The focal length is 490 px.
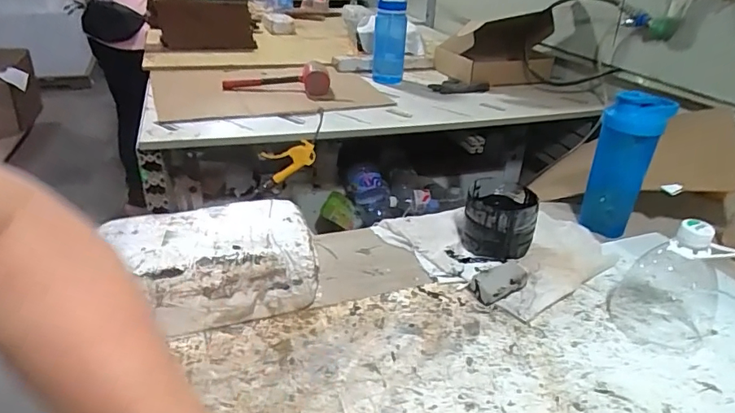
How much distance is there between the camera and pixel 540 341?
0.573 metres

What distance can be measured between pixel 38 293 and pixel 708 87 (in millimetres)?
1428

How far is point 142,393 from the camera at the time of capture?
0.834 feet

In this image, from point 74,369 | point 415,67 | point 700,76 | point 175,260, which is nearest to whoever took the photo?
point 74,369

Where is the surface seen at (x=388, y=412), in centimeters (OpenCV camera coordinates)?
(2.1, 20.1, 47.7)

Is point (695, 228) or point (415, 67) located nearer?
point (695, 228)

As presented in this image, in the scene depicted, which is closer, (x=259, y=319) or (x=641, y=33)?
(x=259, y=319)

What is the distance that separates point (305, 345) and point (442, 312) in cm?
17.5

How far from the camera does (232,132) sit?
128.2 cm

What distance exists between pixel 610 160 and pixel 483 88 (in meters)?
0.936

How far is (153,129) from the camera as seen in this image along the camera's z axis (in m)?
1.208

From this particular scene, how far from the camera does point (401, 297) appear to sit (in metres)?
0.630

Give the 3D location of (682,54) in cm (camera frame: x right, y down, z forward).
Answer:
(83.4, -40.2, 126.5)

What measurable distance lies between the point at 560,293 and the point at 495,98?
112.8cm

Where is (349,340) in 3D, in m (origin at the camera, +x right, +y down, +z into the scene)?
(-0.020, 0.154, 0.561)

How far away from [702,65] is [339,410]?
1.268 metres

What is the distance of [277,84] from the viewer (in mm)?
1548

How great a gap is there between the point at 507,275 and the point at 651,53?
3.438ft

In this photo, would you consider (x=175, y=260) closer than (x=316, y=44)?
Yes

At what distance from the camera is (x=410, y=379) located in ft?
1.687

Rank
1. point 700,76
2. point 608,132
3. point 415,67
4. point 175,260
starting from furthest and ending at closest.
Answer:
point 415,67, point 700,76, point 608,132, point 175,260

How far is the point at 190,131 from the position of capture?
118.3 centimetres

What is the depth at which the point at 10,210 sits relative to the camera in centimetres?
26.5
